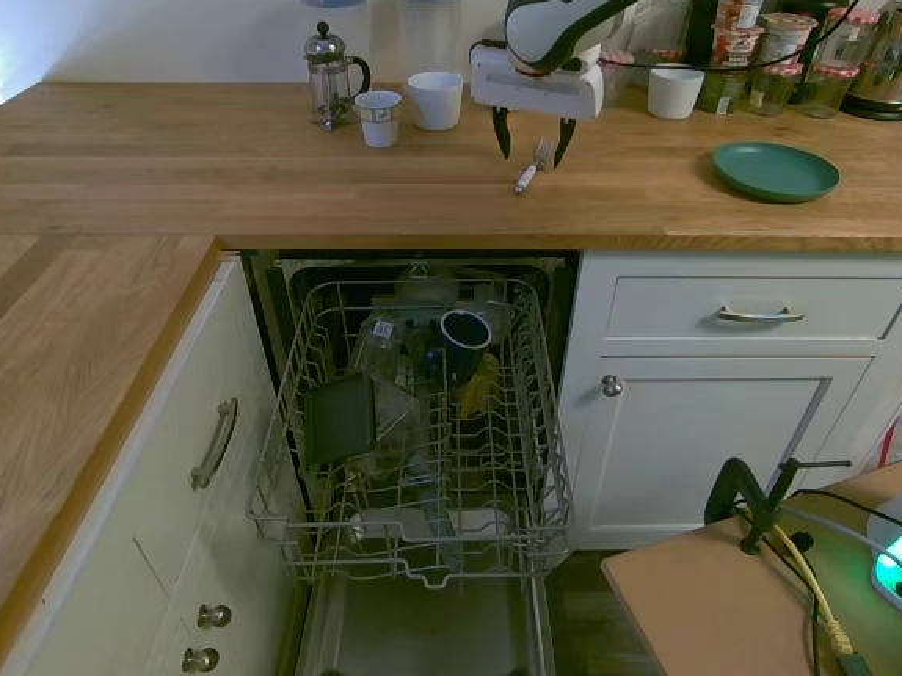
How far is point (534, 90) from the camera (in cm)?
91.0
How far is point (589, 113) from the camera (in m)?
0.90
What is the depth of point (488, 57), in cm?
90.7
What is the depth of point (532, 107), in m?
0.93
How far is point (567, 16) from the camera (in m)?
0.68
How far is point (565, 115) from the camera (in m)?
0.92
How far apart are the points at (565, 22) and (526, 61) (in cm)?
7.2
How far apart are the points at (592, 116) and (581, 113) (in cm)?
1.7
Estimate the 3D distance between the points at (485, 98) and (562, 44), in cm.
26.5
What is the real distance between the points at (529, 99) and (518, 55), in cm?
18.5
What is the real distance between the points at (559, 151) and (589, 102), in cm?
10.4
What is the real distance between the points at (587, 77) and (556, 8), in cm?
19.2
